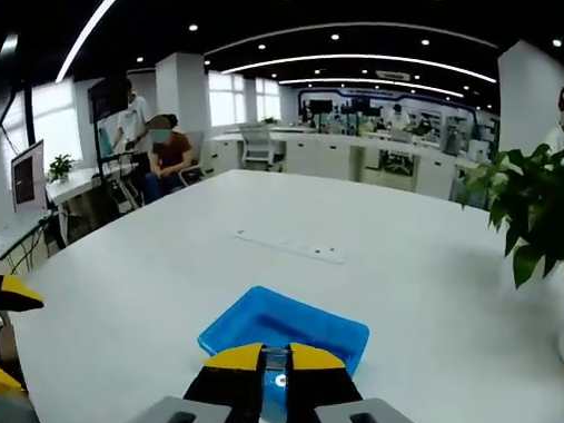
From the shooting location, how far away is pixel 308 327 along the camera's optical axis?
0.286m

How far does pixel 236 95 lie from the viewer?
5259 mm

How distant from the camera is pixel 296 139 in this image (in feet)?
8.758

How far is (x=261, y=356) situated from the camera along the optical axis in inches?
3.40

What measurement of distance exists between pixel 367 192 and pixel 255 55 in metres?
4.465

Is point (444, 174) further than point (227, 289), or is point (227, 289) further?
point (444, 174)

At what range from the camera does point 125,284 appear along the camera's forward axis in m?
0.381

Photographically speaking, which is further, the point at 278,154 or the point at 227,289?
the point at 278,154

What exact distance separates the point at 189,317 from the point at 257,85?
20.683 ft

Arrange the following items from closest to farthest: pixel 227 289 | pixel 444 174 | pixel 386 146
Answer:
1. pixel 227 289
2. pixel 444 174
3. pixel 386 146

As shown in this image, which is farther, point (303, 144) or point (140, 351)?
point (303, 144)

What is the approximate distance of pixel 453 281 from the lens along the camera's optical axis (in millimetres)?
368

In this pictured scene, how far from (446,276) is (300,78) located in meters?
6.066

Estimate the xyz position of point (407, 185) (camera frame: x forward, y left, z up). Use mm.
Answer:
(3581, -2131, 473)

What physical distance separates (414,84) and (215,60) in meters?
4.335

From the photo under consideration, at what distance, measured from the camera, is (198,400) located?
0.165 feet

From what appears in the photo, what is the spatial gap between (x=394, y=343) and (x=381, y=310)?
6.9cm

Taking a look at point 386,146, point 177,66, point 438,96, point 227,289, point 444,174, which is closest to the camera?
point 227,289

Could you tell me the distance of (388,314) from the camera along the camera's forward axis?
0.318 metres

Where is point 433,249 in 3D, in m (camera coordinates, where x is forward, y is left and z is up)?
(0.477, -0.365, -0.085)

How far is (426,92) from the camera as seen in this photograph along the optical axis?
4.454m

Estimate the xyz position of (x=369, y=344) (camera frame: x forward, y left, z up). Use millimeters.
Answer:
(270, -123, -180)

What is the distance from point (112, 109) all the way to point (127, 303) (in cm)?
170.4
